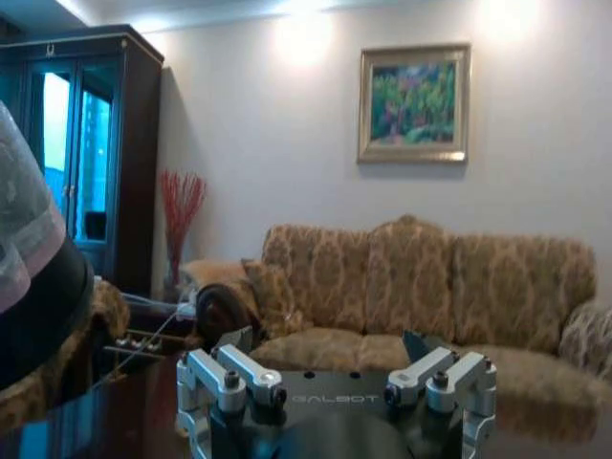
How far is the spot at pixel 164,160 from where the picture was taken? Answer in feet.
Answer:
9.1 feet
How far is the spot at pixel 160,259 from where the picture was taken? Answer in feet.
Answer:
9.0 feet
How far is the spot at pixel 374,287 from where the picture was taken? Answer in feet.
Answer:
6.6 feet
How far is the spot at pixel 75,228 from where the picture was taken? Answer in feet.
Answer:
7.8 feet
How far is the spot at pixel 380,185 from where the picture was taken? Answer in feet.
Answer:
7.7 feet
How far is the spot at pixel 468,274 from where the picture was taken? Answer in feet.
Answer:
6.1 feet
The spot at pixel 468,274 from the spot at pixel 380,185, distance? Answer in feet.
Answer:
2.6 feet
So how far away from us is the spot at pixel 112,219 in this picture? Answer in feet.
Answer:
7.8 feet
